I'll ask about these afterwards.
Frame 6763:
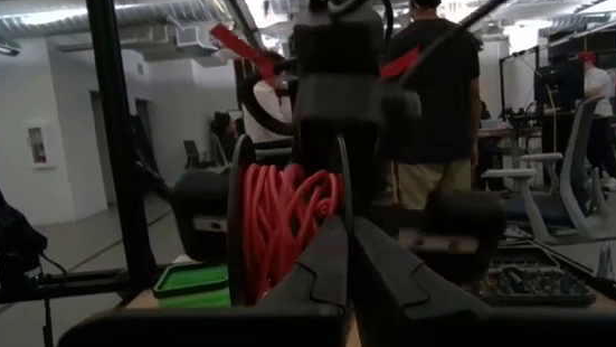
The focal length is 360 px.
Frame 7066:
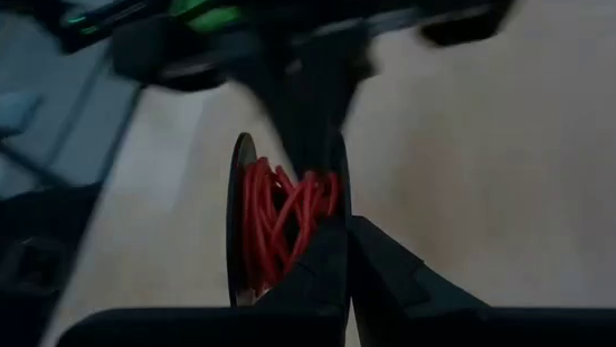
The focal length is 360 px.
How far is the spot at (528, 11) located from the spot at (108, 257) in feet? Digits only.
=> 1.4
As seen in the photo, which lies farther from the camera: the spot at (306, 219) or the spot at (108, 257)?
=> spot at (108, 257)
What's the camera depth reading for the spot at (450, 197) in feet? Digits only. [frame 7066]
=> 0.8
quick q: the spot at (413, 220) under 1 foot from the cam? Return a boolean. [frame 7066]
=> true
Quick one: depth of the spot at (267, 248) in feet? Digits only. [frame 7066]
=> 0.4
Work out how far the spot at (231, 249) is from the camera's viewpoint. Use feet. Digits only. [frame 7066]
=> 0.4
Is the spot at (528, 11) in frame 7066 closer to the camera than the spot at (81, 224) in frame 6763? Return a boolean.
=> true
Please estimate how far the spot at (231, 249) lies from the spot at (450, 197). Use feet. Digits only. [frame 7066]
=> 0.5
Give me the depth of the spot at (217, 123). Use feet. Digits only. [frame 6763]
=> 17.5
